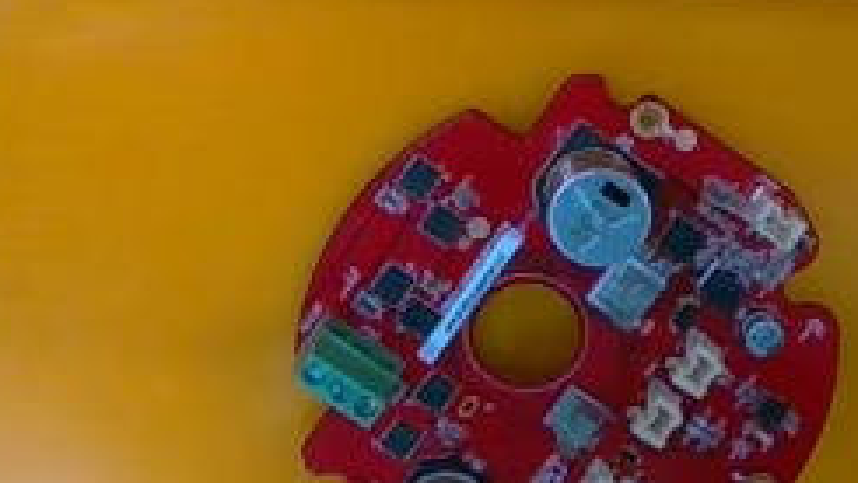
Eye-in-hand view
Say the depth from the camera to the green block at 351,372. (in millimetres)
Approx. 226mm

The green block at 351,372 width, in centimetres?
Approx. 1.7cm

